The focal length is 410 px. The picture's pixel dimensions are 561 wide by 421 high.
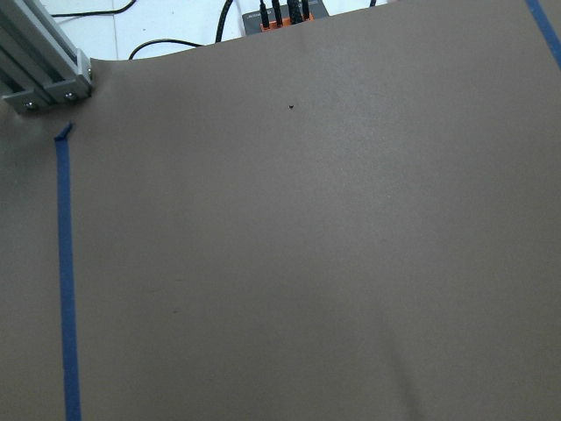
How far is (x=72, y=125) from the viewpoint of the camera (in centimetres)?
33.0

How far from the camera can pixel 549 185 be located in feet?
0.939

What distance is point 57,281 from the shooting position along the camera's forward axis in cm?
28.8

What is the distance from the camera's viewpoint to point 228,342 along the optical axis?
26.6cm

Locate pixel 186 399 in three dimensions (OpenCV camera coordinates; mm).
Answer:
(-60, 121, 257)

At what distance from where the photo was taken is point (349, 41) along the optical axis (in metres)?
0.340

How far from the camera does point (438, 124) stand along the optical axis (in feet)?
1.012

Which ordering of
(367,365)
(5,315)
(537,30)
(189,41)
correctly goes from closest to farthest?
(367,365), (5,315), (537,30), (189,41)

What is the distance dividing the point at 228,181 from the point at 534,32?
27.7 cm

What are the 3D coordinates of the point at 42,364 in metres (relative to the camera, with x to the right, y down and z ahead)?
(-0.160, 0.104, 0.270)

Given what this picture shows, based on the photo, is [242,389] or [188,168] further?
[188,168]

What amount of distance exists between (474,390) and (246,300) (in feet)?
0.499

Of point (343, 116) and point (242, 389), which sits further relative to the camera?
point (343, 116)

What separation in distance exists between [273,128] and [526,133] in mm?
189

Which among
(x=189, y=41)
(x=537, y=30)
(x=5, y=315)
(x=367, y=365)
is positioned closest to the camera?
(x=367, y=365)

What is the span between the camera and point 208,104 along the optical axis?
1.079ft

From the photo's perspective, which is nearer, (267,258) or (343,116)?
(267,258)

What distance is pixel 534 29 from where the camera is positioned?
331mm

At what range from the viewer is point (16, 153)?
325 millimetres

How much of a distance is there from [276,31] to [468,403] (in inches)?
12.31

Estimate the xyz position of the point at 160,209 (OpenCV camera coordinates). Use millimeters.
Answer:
(-90, 0, 301)

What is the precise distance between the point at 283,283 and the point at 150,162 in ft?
0.461

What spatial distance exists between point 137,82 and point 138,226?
128mm
